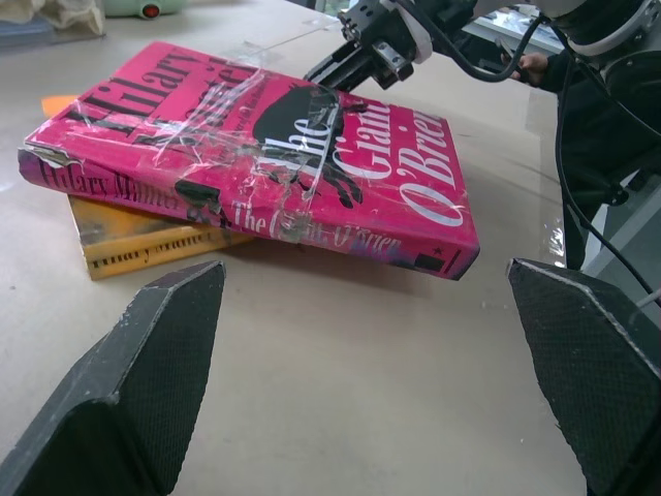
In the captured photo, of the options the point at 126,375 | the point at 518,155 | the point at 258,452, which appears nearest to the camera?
the point at 126,375

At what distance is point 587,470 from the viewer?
0.070m

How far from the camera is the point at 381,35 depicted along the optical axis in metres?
0.285

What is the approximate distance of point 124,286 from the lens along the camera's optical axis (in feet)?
0.660

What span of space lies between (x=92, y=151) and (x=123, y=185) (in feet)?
0.071

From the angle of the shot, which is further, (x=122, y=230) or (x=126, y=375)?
(x=122, y=230)

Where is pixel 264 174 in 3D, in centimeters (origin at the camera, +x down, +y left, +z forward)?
(-3.9, 3.4, 20.8)

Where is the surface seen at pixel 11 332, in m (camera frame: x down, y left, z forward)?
(0.036, 0.138, 0.173)

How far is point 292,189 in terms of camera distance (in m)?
0.204

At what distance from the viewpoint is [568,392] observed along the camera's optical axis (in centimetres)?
7.6

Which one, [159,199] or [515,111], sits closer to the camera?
[159,199]

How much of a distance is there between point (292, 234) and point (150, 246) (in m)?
0.072

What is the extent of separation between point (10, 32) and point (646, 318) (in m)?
0.481

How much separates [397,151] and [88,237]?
7.08 inches

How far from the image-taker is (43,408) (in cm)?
5.5

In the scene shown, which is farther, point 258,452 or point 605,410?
point 258,452

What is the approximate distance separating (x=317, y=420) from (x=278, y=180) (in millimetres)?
115

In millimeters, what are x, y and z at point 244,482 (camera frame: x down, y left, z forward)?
(87, 32, 151)

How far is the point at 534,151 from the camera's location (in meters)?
0.451

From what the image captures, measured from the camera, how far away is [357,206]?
0.677 ft

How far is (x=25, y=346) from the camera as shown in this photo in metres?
0.170

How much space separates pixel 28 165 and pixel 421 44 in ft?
0.825

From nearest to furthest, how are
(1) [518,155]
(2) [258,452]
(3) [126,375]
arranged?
(3) [126,375] → (2) [258,452] → (1) [518,155]
